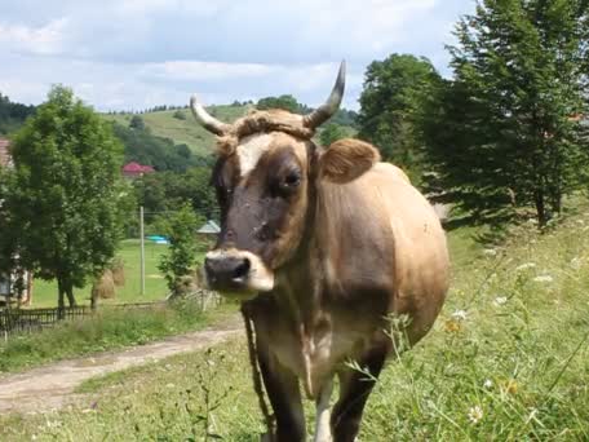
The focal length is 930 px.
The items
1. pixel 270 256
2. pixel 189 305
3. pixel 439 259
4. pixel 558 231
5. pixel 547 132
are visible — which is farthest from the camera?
pixel 189 305

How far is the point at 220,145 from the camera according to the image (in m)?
4.32

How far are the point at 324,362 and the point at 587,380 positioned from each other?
1.42m

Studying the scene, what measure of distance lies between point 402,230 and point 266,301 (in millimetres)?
1165

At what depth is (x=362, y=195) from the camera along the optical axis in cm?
506

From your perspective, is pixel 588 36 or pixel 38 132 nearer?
pixel 588 36

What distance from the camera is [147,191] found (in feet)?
243

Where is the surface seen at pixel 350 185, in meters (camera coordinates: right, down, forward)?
(0.30, -0.19, 4.99)

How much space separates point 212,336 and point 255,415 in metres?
22.0

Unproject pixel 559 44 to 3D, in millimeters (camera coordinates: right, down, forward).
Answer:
(6635, -4410, 23568)

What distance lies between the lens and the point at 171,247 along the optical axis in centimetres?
4286

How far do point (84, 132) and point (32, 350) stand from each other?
9697 millimetres

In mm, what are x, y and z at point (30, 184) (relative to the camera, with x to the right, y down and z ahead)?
(-9466, -1319, 33251)

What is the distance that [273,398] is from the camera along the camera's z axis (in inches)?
187

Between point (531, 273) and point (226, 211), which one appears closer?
point (226, 211)

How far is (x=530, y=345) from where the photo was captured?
3754mm

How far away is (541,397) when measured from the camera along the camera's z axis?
3.32 metres

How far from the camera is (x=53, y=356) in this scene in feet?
87.5

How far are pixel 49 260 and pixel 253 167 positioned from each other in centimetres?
3038

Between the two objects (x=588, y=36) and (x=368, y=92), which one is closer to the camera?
(x=588, y=36)

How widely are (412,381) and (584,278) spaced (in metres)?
3.08

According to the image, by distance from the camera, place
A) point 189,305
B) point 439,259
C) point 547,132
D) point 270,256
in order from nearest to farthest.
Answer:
point 270,256
point 439,259
point 547,132
point 189,305

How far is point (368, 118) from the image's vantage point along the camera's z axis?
59.6 metres
